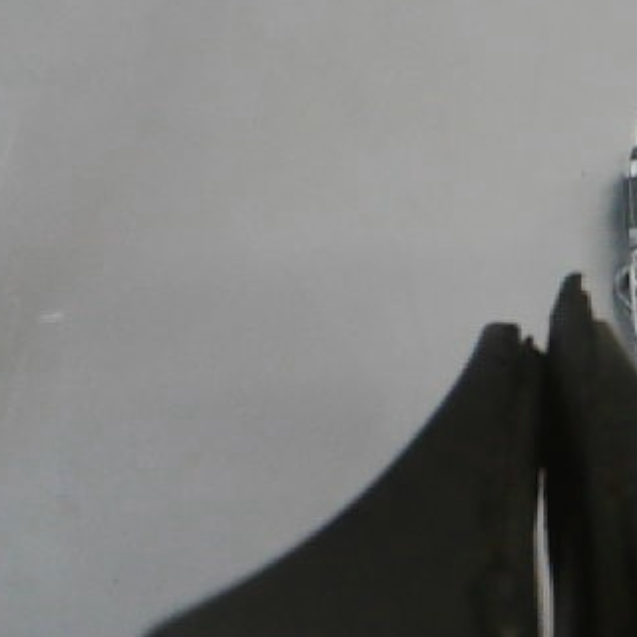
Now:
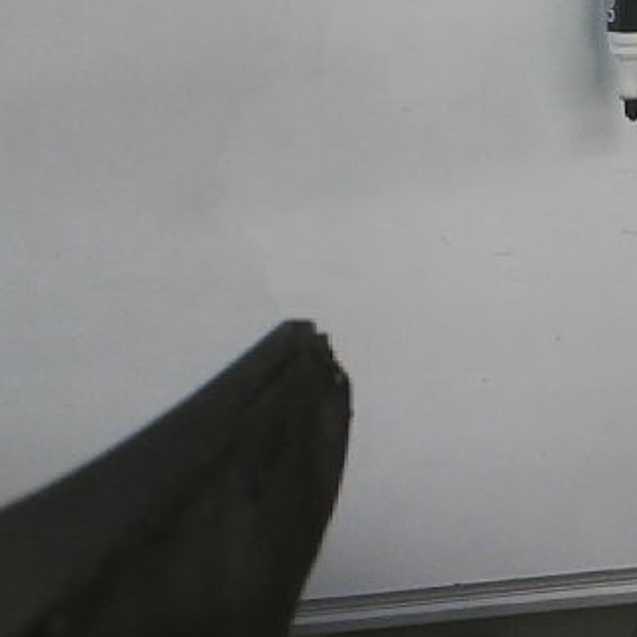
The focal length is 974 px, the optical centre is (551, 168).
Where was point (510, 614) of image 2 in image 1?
out of view
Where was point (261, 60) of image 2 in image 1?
[371, 436]
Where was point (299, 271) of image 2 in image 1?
hidden
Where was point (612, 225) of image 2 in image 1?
out of view
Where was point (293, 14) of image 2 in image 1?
[399, 399]
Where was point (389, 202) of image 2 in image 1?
hidden
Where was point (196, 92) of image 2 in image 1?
[317, 462]
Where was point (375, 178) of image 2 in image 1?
hidden
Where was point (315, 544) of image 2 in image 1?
on the gripper
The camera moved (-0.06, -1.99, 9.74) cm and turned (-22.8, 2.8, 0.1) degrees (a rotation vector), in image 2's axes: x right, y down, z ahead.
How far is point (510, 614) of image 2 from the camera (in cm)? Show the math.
Same point in image 1: out of view, so can't triangulate
Depth ≈ 41.7 cm
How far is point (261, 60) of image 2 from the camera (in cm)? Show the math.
Same point in image 1: (371, 436)
Lens distortion: small
Without the rotation = (371, 436) rotated by (22.8, -2.8, -0.1) degrees = (327, 42)
Disparity in x = 327 - 261 = 66 px
Pixels from centre = 327 - 551 = -224 px
Depth = (focal length · move right - pixels from centre · move ahead) / disparity = (974 · (-0.06) - (-224) · 9.74) / 66 = (-58.44 - (-2181.76)) / 66 = 2123.32 / 66 = 32.2 cm
